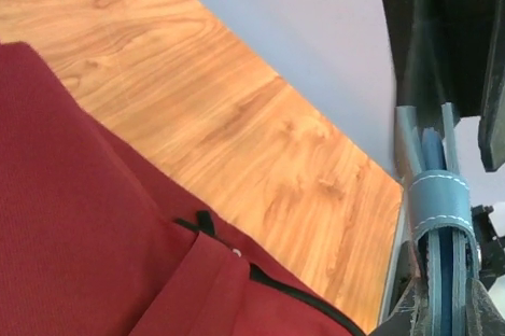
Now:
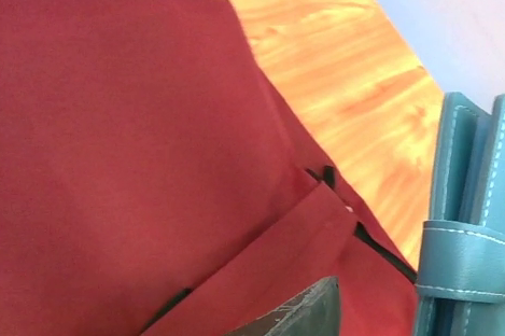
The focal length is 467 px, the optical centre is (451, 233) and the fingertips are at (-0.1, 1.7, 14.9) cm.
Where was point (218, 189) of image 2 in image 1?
[72, 277]
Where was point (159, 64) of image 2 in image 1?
out of view
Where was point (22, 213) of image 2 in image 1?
out of view
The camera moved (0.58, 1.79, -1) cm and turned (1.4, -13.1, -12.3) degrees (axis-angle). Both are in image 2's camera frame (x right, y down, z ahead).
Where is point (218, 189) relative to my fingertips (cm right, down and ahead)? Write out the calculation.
Same point in image 1: (72, 277)
Lens distortion: small
Without the rotation = (72, 277) rotated by (-1.4, 13.1, 12.3) degrees = (221, 221)
Disparity in y = 221 - 189 = 32 px
Pixels from centre = 221 - 233 = -12 px
Depth = (focal length * move down - pixels from centre * move ahead) / disparity = (467 * 1.79 - (-12) * (-1)) / 32 = (835.93 - 12) / 32 = 823.93 / 32 = 25.7 cm
Right of the camera = (x - centre x) * depth / focal length = (218 - 451) * 25.7 / 467 = -12.8 cm
Down from the camera = (y - centre y) * depth / focal length = (189 - 233) * 25.7 / 467 = -2.4 cm
From the fingertips = (right, down, depth) - fingertips = (-12.8, -2.4, 25.7) - (-0.1, 1.7, 14.9) = (-12.7, -4.1, 10.8) cm
Would closing now pinch that exact spot? no
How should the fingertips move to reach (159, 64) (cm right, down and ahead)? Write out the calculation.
Same point in image 1: out of view, so can't triangulate
Depth: about 25.4 cm
Right of the camera: about -16.1 cm
Down from the camera: about -9.3 cm
From the fingertips = (right, down, depth) - fingertips = (-16.1, -9.3, 25.4) - (-0.1, 1.7, 14.9) = (-16.0, -11.0, 10.5) cm
Would closing now pinch that exact spot? no
